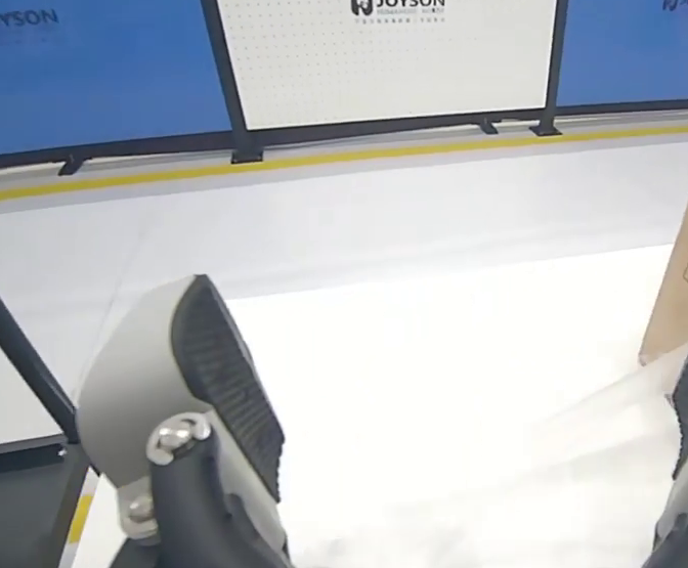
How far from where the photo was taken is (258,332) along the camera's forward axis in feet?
1.573

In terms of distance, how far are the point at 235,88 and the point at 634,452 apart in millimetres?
2260

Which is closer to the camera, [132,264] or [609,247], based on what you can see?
[609,247]

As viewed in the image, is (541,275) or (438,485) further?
(541,275)

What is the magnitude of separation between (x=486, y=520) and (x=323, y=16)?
2.211m

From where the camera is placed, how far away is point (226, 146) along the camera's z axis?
94.00 inches

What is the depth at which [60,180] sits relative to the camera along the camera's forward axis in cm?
241.1

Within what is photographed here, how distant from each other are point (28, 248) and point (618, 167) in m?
2.364

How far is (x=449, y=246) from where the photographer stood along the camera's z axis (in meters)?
1.673

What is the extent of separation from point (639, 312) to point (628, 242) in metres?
1.349

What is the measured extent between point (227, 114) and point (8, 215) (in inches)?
36.54

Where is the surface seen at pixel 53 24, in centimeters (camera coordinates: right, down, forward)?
(-107.0, -96.4, 203.6)

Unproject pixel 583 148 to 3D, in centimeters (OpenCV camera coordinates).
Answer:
(115.6, -67.4, 222.4)

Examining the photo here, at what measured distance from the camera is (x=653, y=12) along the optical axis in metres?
2.107

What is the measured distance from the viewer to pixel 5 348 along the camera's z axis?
0.571 metres

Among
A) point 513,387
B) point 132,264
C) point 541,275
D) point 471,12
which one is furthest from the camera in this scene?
point 471,12

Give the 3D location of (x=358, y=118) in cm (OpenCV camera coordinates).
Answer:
(6.9, -78.9, 236.8)

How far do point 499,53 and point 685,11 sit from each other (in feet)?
3.255

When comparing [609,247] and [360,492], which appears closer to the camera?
[360,492]

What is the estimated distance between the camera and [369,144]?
8.024ft

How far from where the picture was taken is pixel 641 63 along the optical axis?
225.1cm

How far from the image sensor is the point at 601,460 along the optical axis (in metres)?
0.316

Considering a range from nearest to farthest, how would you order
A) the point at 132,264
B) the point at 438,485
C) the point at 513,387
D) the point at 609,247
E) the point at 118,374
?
the point at 118,374 < the point at 438,485 < the point at 513,387 < the point at 609,247 < the point at 132,264
